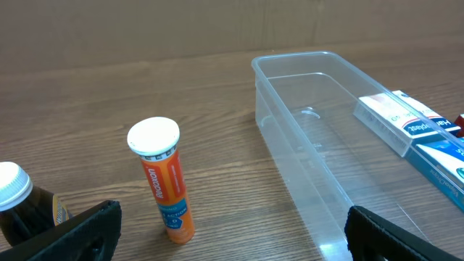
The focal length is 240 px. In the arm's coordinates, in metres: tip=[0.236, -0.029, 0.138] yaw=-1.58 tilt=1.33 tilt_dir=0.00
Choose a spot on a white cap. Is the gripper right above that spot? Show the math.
White cap: at (14, 199)
Spot straight below the gripper: below the picture
Offset right in the picture: about -0.149 m
Offset up in the picture: about 0.040 m
Picture right, in the arm's axes = (cos(yaw), sin(yaw)) = (cos(-1.58), sin(-1.58)) = (-0.009, -1.000)
Picture up, in the arm's axes = (-sin(yaw), cos(yaw)) = (1.000, -0.009)
Move = offset right * picture right + offset up * picture up = -0.149 * (-0.009, -1.000) + 0.040 * (1.000, -0.009) = (0.041, 0.149) m
Goal = tip + move = (0.236, -0.029) + (0.041, 0.149) = (0.277, 0.120) m
Length of the move = sqrt(0.041^2 + 0.149^2) = 0.155 m
Lined up (within 0.02 m)? 0.155 >= 0.02, so no
